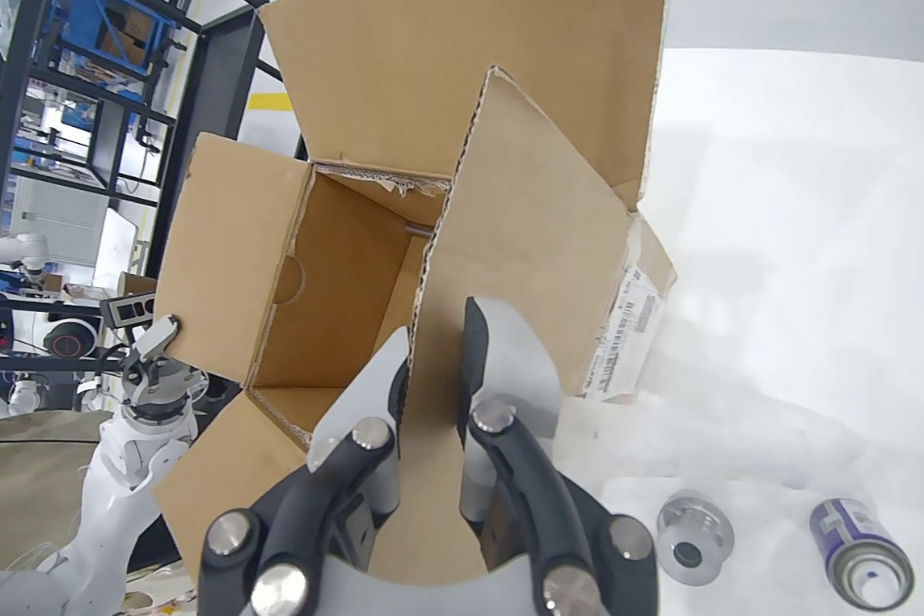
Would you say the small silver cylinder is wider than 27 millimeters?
Yes.
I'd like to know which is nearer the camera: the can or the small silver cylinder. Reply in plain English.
The nearer one is the can.
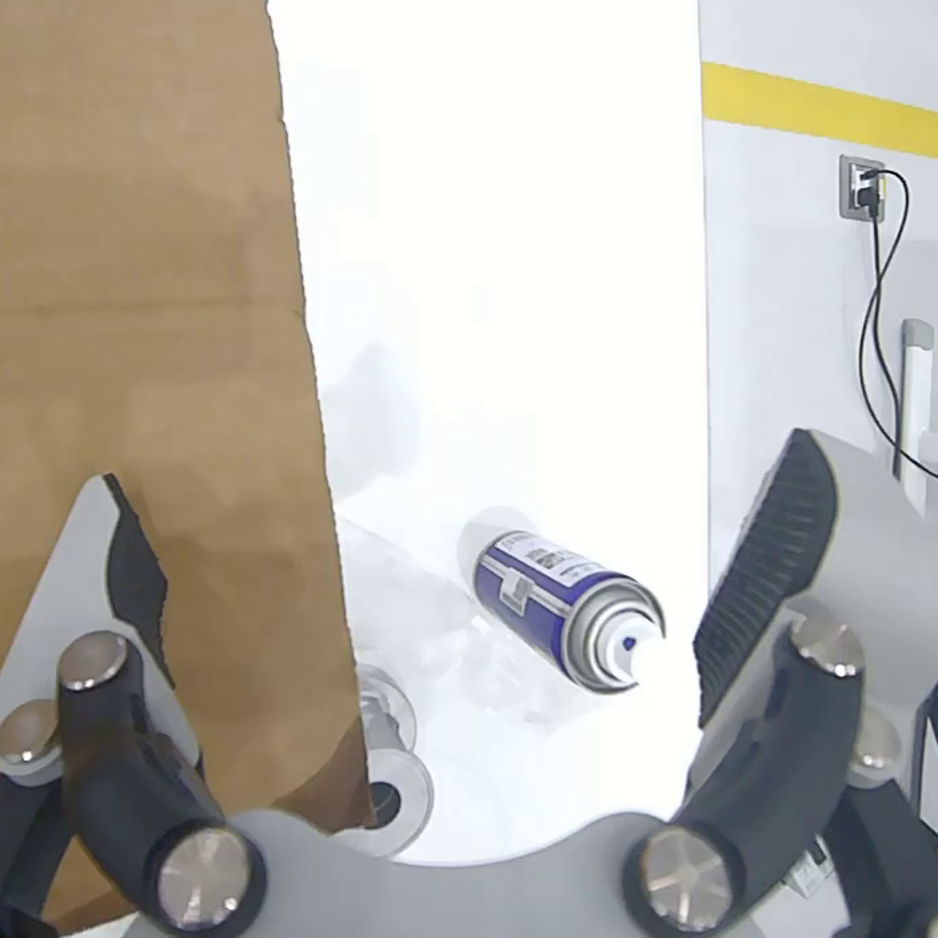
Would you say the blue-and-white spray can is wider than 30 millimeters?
Yes.
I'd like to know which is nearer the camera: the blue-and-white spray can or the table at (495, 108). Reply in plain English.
The nearer one is the blue-and-white spray can.
